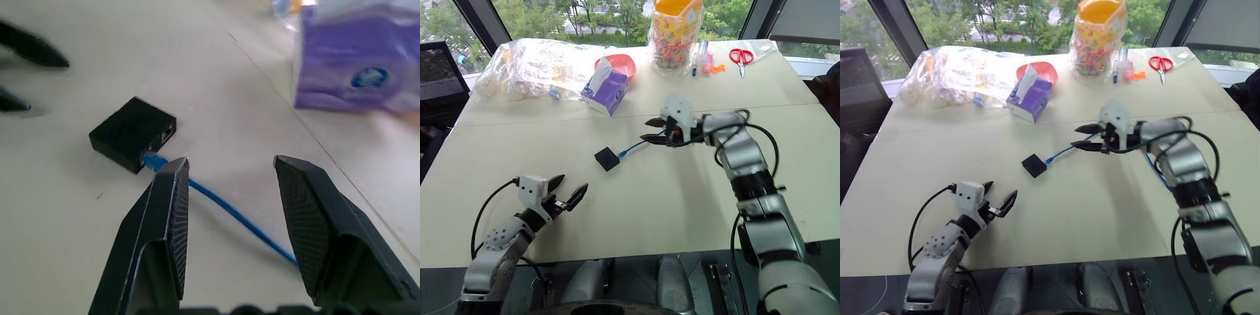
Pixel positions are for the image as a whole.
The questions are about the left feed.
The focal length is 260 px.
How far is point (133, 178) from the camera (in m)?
0.189
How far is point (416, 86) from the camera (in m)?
0.238
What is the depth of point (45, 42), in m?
0.254
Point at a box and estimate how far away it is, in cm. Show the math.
Location: (132, 133)
Opposite edges: (109, 157), (155, 107)
Span in the image = √((155 − 109)² + (157 − 107)²) = 68 px
Physical span ≈ 5.6 cm
Distance = focal length × physical span ÷ span in the image = 260 × 5.6 ÷ 68 = 21.4 cm
